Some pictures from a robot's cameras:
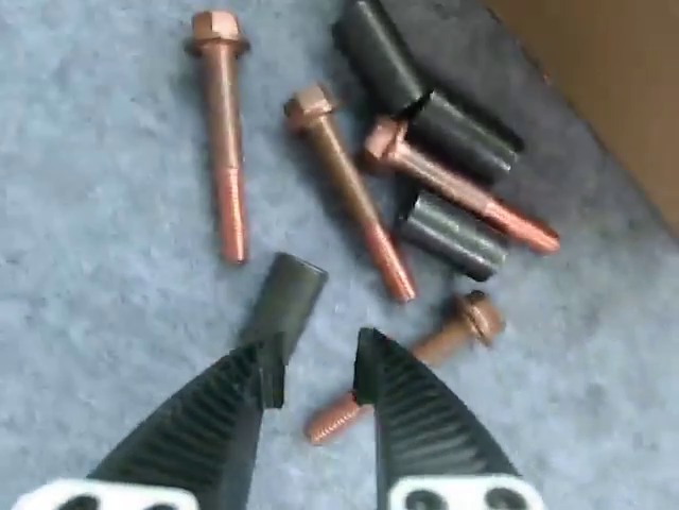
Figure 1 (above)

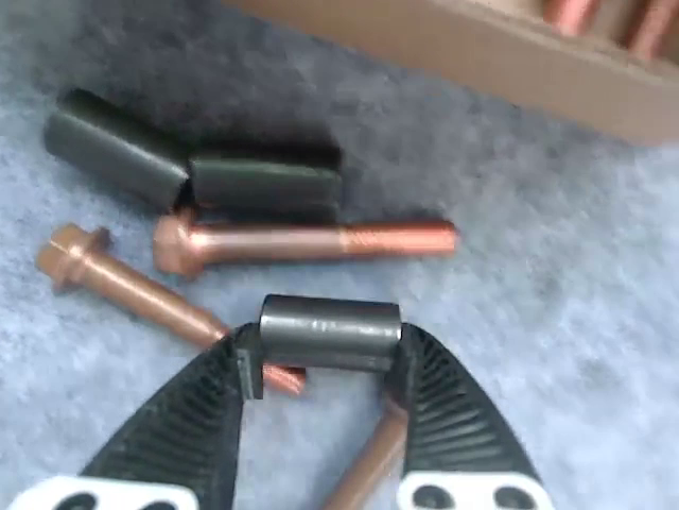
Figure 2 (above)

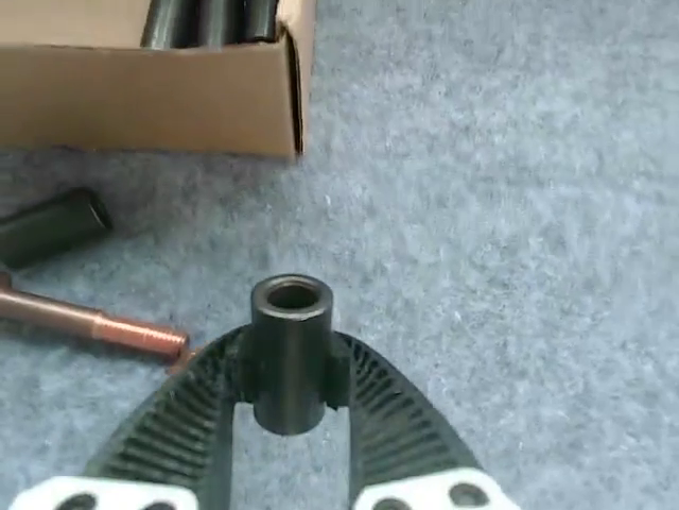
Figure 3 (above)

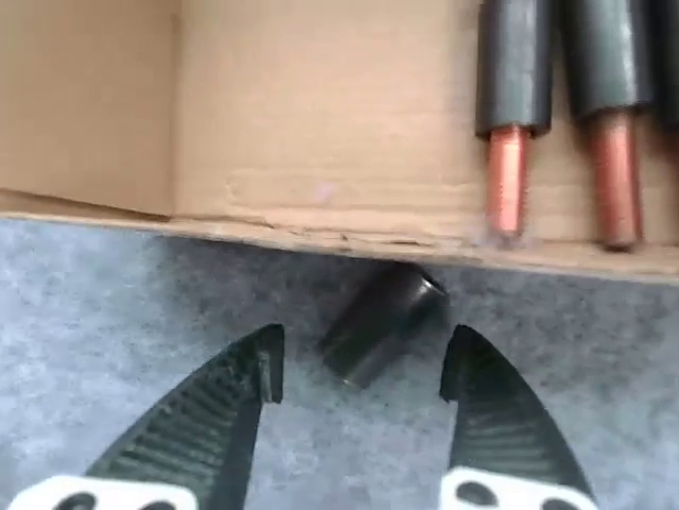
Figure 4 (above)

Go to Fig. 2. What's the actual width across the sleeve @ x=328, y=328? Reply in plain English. I'd estimate 1.6 centimeters.
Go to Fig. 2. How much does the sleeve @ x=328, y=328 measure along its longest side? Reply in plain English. About 3.3 centimeters.
